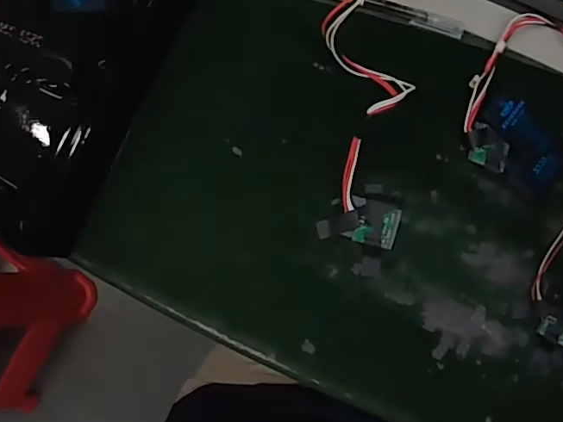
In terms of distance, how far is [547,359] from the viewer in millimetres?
353

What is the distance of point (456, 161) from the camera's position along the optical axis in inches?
15.01

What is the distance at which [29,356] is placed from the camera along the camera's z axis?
1.022m

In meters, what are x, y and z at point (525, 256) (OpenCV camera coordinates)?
(0.183, 0.036, 0.366)

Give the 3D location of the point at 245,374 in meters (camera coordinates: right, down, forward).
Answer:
(-0.037, 0.183, 0.570)

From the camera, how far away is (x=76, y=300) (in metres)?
1.157

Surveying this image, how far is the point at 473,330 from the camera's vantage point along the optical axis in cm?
36.6

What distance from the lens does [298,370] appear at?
37.7 centimetres

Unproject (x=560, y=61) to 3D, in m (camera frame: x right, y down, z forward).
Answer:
(0.232, -0.116, 0.378)

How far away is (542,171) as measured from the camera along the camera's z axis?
0.366 m

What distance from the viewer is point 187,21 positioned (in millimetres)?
421

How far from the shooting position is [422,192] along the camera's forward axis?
380mm
